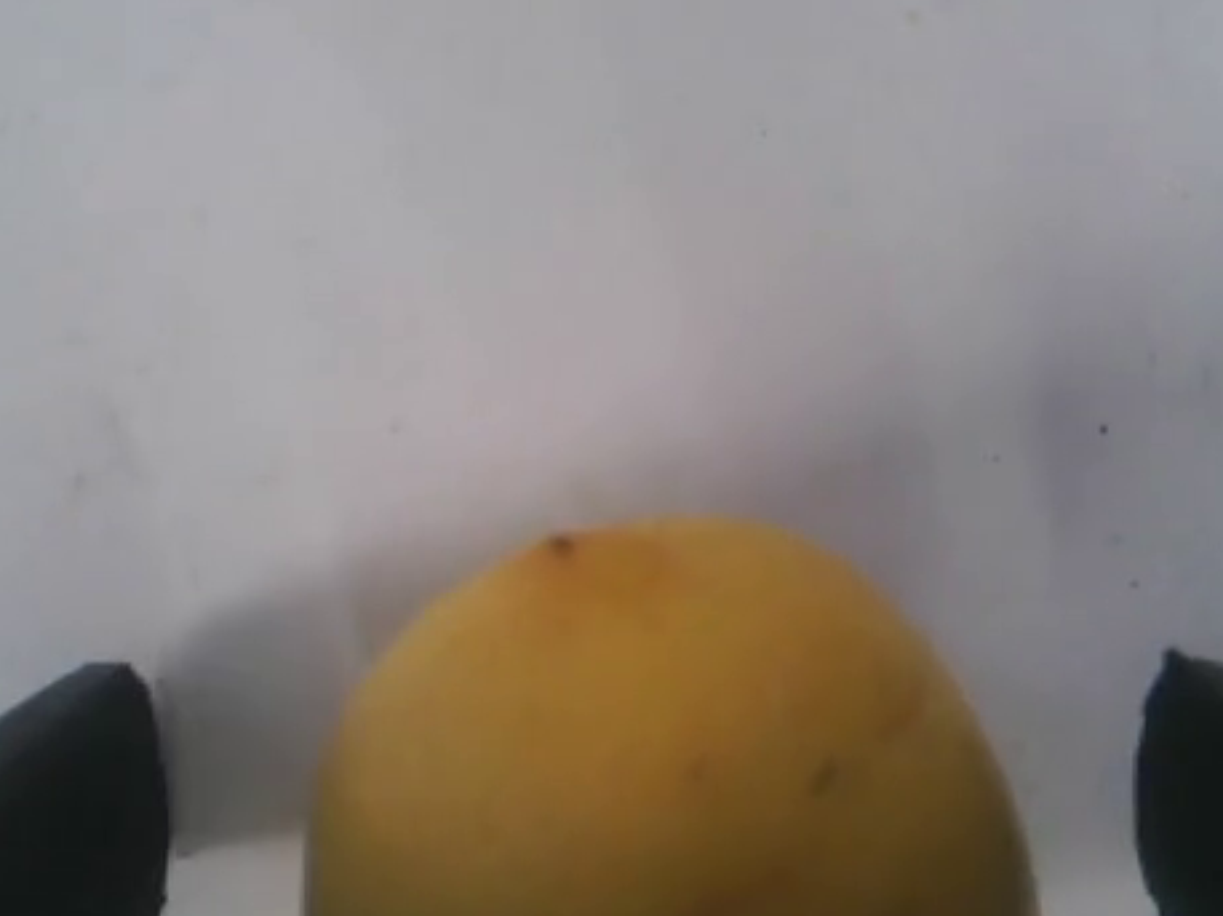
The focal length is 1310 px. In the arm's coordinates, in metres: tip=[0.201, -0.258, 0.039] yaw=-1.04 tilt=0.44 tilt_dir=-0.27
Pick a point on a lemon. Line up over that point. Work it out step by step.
Lemon: pixel (679, 826)
Going straight down, the gripper lands at: (652, 756)
Gap right in the picture ≈ -0.010 m, after correcting for the viewing angle (in raw pixels, the point is right of the landing spot)
Gap up in the picture ≈ 0.008 m, after correcting for the viewing angle (in raw pixels, the point is below the landing spot)
Picture right, in the arm's axes = (cos(yaw), sin(yaw)) = (cos(-1.04), sin(-1.04)) = (0.506, -0.862)
Picture up, in the arm's axes = (-sin(yaw), cos(yaw)) = (0.862, 0.506)
Move = gap right × picture right + gap up × picture up = -0.010 × (0.506, -0.862) + 0.008 × (0.862, 0.506) = (0.002, 0.013) m
New position = tip + move = (0.201, -0.258) + (0.002, 0.013) = (0.203, -0.245) m
Length of the move = √(0.002² + 0.013²) = 0.013 m
Lined up before the move (within 0.02 m)? 0.013 < 0.02, so yes
